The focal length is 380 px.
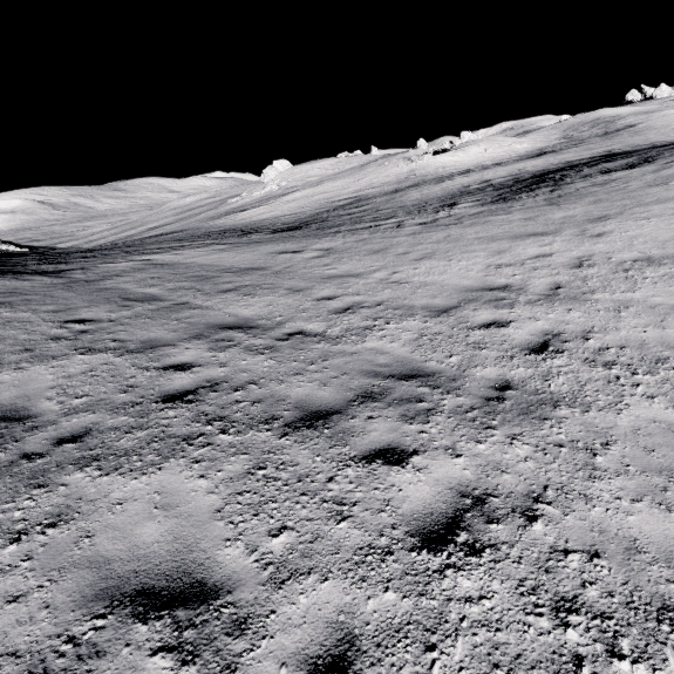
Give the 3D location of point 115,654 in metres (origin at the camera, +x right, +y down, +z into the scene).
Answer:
(-1.54, 2.21, 2.61)

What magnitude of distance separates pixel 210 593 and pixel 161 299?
9.16m

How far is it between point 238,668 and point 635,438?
464cm

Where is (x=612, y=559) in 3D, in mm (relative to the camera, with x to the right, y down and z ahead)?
(2293, 1852, 3038)

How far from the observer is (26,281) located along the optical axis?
13.4 meters

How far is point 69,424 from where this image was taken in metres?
5.09

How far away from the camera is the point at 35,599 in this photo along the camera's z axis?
117 inches

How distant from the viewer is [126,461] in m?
4.35

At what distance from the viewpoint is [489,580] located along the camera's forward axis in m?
2.93

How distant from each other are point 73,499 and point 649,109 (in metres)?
70.5

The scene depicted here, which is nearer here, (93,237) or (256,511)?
(256,511)

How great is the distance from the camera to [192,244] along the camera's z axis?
22182 millimetres

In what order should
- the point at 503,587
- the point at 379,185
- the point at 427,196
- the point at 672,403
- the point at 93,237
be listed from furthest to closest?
the point at 93,237
the point at 379,185
the point at 427,196
the point at 672,403
the point at 503,587

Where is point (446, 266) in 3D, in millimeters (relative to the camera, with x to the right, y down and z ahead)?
(3042, -1955, 10387)

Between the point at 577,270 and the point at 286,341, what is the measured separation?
23.1ft

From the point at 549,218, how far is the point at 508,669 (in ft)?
45.2

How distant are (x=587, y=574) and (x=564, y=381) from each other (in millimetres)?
3075

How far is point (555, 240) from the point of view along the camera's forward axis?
10624 mm

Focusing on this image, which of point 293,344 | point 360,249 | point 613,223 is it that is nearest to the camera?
point 293,344

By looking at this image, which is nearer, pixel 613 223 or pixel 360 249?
pixel 613 223

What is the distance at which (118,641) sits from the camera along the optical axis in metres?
2.68

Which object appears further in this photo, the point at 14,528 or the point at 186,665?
the point at 14,528

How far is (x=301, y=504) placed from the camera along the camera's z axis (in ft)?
12.0
